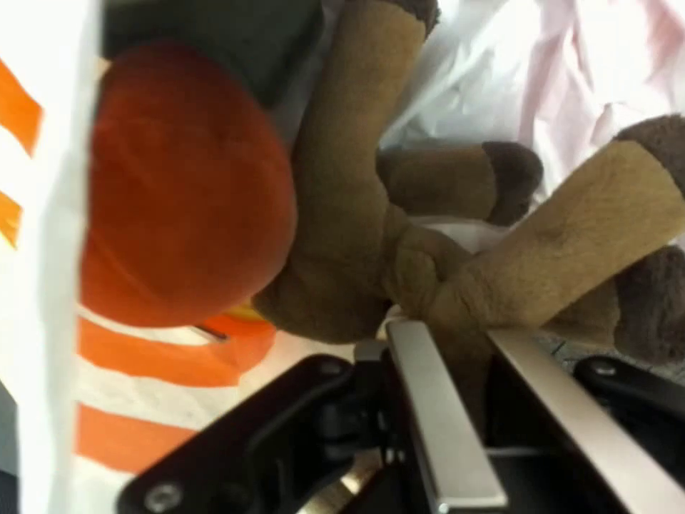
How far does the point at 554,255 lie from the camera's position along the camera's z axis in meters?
0.12

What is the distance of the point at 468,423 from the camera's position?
0.09 m

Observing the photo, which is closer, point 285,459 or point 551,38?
point 285,459

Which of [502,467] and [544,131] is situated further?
[544,131]

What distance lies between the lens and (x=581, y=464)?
8.5 centimetres

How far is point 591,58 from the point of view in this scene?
0.602ft

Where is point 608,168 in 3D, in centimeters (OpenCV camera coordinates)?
(5.7, -1.9, 11.3)

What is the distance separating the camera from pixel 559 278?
0.384ft

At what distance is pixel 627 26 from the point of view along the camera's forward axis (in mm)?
177

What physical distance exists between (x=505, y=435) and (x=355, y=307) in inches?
2.08

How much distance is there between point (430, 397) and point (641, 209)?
59mm

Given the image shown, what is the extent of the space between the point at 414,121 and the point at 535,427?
0.13 meters

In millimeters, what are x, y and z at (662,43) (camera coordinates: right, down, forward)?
(108, -72, 179)

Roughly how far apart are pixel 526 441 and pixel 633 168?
2.39 inches

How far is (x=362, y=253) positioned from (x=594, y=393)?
66 mm

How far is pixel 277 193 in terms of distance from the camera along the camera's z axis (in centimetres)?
13.0

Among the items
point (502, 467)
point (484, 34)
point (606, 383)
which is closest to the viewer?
point (502, 467)

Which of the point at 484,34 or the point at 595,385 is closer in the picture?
the point at 595,385

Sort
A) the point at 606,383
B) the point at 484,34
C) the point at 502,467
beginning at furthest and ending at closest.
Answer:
the point at 484,34, the point at 606,383, the point at 502,467

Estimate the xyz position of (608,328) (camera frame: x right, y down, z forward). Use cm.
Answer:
(6.9, 1.9, 13.8)

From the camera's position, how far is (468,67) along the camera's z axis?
189 mm

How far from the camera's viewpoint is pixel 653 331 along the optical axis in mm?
132
